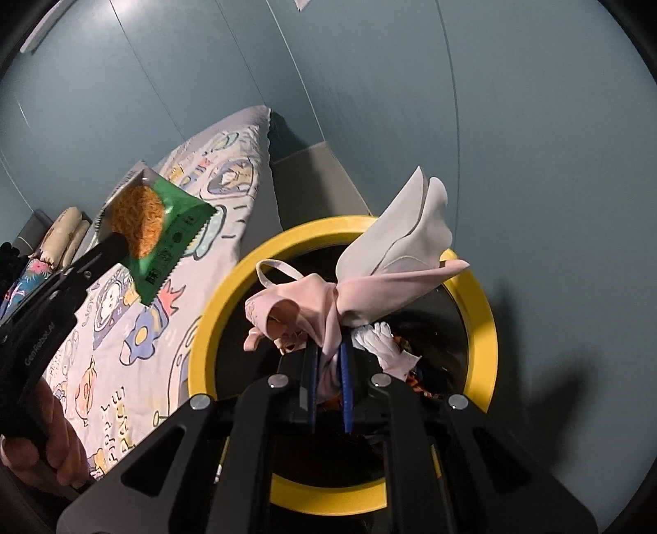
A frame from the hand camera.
Query: Is the spot at pixel 263,96 less than 200 cm from the camera? True or false?
Result: True.
Query: Camera distance of the spot at pixel 343,191?
Result: About 120.6 cm from the camera.
Query: What is the true 3D distance from the spot at pixel 228,325 to the spot at pixel 263,96?
Result: roughly 157.5 cm
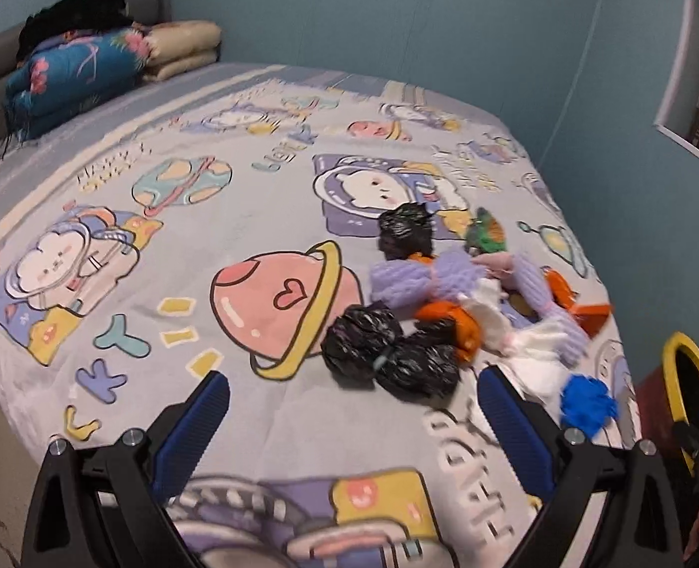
Query: Is the spot at pixel 523,497 less than 8.4 cm from the camera? True or false?
Result: False.
Query: Camera distance of the spot at pixel 603,273?
Result: About 79.2 cm from the camera.
Query: What is the true 3D distance from the spot at pixel 532,198 to the spot at pixel 444,103?
Result: roughly 83.6 cm
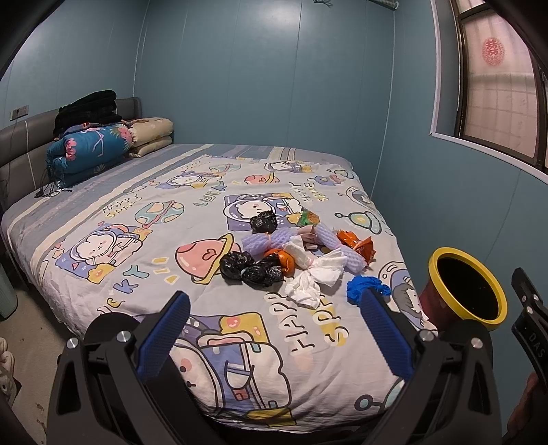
Query: Is the spot at pixel 237,124 less than 400 cm from the camera? True or false?
Result: True.
Query: Camera distance of the spot at pixel 322,71?
Result: About 137.1 cm from the camera.
Query: What is the true 3D distance from the spot at pixel 398,92 to the spot at pixel 393,348?
Result: roughly 186.8 cm
